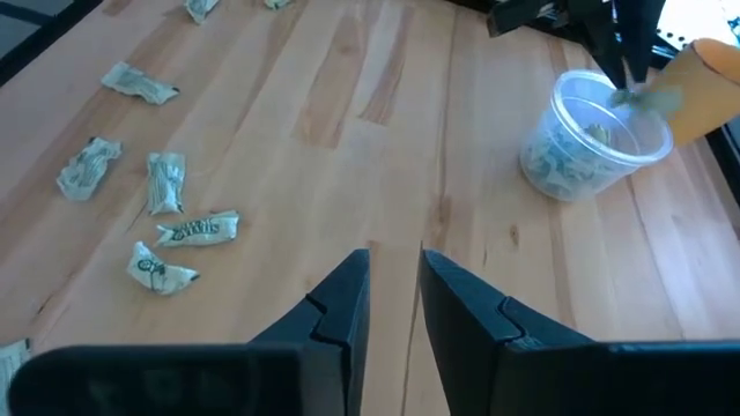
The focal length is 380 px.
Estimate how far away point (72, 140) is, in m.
0.289
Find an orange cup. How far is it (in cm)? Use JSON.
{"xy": [702, 71], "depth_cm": 36.6}
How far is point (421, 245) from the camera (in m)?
0.306
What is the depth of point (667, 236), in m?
0.371
